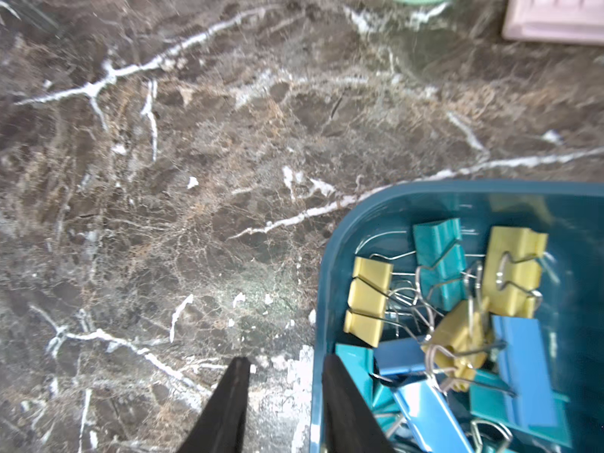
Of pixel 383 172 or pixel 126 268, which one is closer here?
pixel 383 172

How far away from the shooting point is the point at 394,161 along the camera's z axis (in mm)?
195

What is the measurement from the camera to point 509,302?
162 mm

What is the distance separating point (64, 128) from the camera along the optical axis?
0.234m

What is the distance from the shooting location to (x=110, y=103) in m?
0.229

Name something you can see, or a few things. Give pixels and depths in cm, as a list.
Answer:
- shallow dark-teal plastic storage box (472, 189): 12.6 cm

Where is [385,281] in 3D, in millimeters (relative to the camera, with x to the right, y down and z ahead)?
(54, 33, 171)

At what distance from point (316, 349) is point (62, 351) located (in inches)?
10.01

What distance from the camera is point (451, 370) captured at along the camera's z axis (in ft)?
0.467

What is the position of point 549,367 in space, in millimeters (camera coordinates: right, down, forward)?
(156, 84, 174)

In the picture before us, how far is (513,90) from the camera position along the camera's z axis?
0.618ft

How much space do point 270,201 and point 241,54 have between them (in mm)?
122

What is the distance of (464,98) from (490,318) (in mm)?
140

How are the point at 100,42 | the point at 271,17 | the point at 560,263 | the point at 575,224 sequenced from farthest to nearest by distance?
the point at 100,42, the point at 271,17, the point at 560,263, the point at 575,224

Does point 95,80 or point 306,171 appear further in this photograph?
point 95,80

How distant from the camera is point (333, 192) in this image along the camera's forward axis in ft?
0.654

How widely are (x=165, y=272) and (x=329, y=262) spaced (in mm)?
156

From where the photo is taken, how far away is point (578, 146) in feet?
0.598
